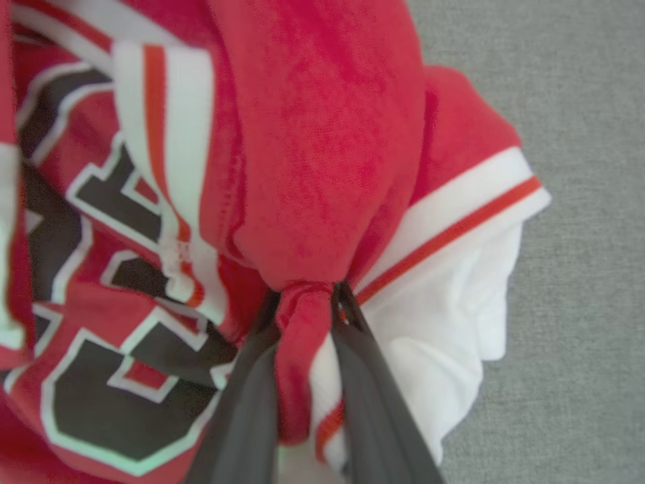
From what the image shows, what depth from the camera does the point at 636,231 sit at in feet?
0.41

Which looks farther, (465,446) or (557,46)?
(557,46)

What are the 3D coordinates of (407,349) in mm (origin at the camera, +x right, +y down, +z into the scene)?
(22, 28, 88)

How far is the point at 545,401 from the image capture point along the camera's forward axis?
113mm

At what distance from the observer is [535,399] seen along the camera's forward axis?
11.3 cm

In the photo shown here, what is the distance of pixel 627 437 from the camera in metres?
0.12

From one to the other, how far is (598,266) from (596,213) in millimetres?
19

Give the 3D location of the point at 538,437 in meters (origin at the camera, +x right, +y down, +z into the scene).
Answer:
(0.072, 0.065, 0.113)

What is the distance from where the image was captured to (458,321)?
0.268ft

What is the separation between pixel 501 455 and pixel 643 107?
0.14 metres

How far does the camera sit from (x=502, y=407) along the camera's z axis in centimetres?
11.1

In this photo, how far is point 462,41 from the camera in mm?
125

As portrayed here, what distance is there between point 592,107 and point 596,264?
0.201 feet

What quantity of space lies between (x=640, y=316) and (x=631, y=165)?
5.6 cm

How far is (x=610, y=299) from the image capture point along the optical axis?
0.12 metres

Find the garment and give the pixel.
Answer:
(308, 135)
